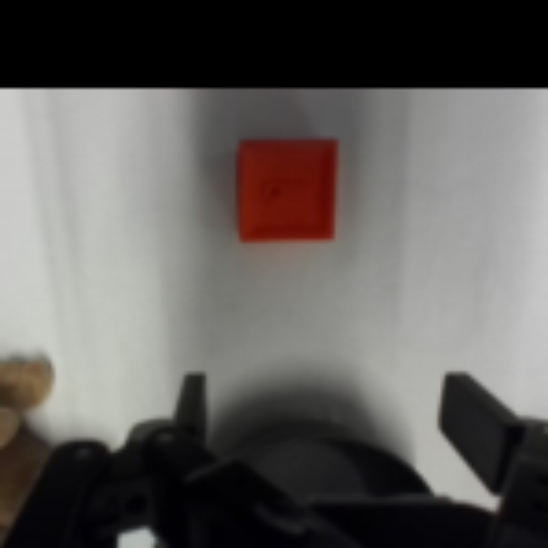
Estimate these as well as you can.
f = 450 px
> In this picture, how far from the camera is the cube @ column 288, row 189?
26.4cm
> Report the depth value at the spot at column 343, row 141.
31.0cm
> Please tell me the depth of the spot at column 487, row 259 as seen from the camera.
32.8cm
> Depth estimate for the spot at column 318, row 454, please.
33.6cm
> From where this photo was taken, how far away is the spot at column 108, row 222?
30.7cm
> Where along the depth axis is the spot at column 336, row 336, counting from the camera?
32.9cm
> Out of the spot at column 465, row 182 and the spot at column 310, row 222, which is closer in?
the spot at column 310, row 222
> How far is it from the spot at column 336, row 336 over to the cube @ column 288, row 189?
12.1cm
